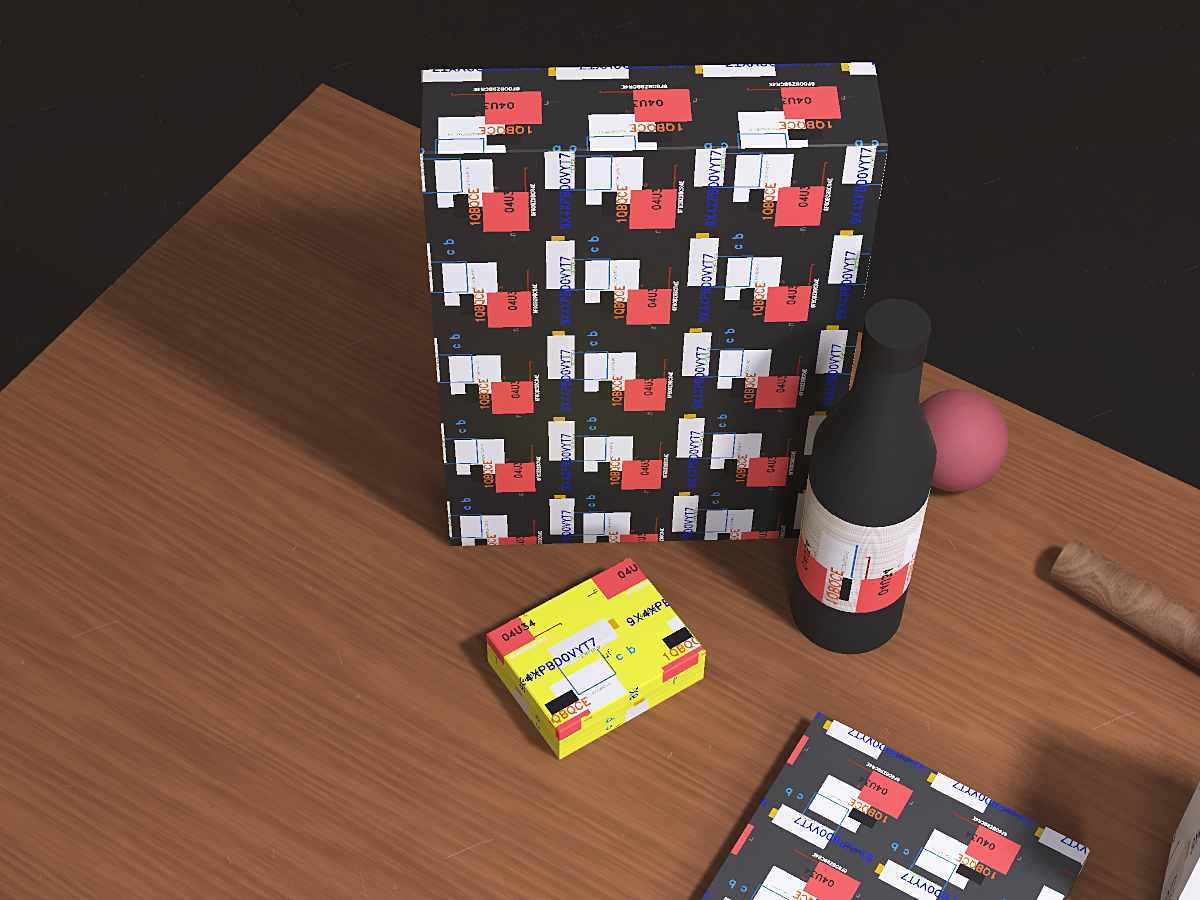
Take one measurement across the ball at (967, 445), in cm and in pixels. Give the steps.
Real size ≈ 5.4 cm
Endpoints: (961, 389), (973, 488)
Size in pixels = √((973 − 961)² + (488 − 389)²) = 100 px
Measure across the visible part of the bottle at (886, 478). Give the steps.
Real size ≈ 5.8 cm
Endpoints: (810, 463), (929, 488)
Size in pixels = √((929 − 810)² + (488 − 463)²) = 122 px
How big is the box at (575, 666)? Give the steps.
Real size ≈ 9.4 cm
Endpoints: (516, 700), (673, 611)
Size in pixels = √((673 − 516)² + (700 − 611)²) = 180 px
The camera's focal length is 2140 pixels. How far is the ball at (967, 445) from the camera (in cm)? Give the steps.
Distance from the camera = focal length × real size / size in pixels = 2140 × 5.4 / 100 = 115.6 cm
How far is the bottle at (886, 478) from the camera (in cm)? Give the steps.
Distance from the camera = focal length × real size / size in pixels = 2140 × 5.8 / 122 = 101.7 cm
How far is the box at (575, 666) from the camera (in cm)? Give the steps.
Distance from the camera = focal length × real size / size in pixels = 2140 × 9.4 / 180 = 111.8 cm
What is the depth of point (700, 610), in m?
1.145
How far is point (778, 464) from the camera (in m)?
1.120
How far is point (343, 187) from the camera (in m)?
1.336
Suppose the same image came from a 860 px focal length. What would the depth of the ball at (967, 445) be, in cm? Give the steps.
Distance from the camera = focal length × real size / size in pixels = 860 × 5.4 / 100 = 46.4 cm
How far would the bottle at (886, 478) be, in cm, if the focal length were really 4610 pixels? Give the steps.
Distance from the camera = focal length × real size / size in pixels = 4610 × 5.8 / 122 = 219.2 cm
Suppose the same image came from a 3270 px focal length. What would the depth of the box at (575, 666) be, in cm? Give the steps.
Distance from the camera = focal length × real size / size in pixels = 3270 × 9.4 / 180 = 170.8 cm
